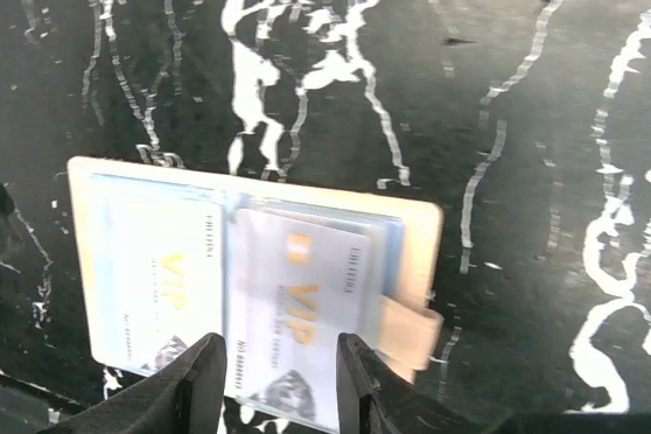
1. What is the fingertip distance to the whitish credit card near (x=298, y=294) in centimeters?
5
